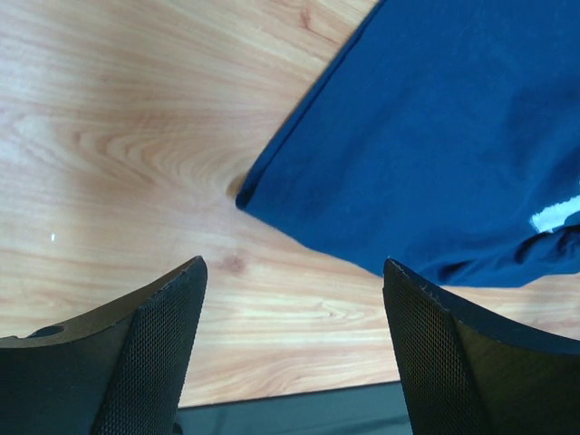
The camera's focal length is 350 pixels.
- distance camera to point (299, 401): 30 cm
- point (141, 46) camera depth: 15 cm
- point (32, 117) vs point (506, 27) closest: point (32, 117)
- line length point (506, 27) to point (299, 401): 32 cm
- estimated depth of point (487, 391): 7 cm
